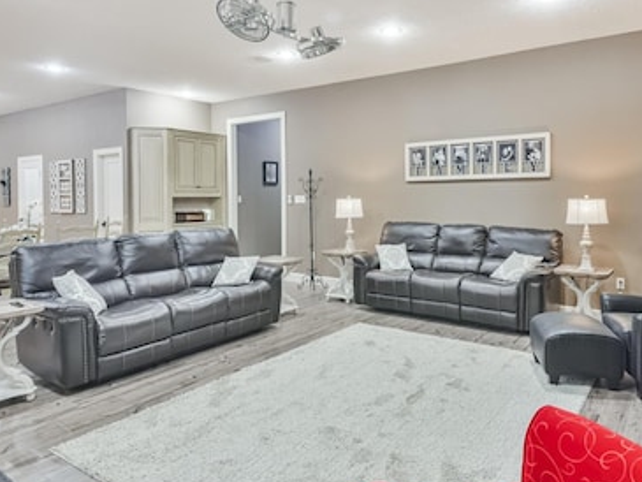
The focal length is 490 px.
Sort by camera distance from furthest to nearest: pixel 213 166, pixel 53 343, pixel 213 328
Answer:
pixel 213 166 → pixel 213 328 → pixel 53 343

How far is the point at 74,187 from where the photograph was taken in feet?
26.0

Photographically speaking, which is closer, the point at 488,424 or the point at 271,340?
the point at 488,424

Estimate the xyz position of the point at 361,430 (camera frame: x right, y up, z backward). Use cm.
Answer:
(23, -102, -274)

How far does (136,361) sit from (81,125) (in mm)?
5528

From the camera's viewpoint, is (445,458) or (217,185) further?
(217,185)

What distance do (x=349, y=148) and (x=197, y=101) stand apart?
114 inches

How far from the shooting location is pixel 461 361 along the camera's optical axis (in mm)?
3762

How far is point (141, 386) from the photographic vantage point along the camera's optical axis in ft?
11.4

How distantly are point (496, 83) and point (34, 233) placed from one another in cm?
553

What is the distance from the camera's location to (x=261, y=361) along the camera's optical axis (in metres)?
3.87

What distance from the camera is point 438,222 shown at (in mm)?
5958

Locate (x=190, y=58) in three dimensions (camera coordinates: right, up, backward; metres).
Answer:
(-1.47, 2.09, -5.48)

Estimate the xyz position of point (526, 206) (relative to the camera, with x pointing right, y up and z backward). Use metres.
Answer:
(2.29, 0.39, -5.26)

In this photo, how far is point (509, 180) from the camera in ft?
17.5

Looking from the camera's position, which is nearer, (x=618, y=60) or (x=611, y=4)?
(x=611, y=4)

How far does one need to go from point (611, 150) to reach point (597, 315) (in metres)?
1.66

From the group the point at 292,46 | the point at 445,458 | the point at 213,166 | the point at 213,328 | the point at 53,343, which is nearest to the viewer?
the point at 445,458

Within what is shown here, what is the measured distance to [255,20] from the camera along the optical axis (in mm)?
2921

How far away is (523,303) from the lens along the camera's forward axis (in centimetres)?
443

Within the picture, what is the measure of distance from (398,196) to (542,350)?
330 cm

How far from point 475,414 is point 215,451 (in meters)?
1.47

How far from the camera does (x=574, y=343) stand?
3.13 m
